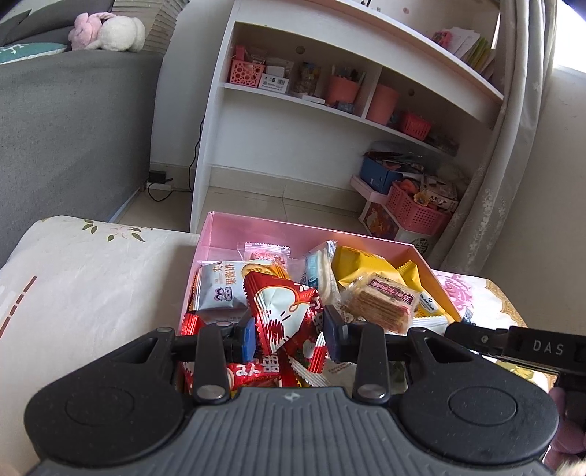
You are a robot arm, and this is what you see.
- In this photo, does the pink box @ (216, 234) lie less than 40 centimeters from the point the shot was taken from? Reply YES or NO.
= YES
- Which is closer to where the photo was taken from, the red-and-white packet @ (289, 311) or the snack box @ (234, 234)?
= red-and-white packet
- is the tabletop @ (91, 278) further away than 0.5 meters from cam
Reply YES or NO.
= NO
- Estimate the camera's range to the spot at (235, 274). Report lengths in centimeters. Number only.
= 19.1
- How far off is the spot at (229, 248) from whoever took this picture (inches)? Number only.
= 11.6
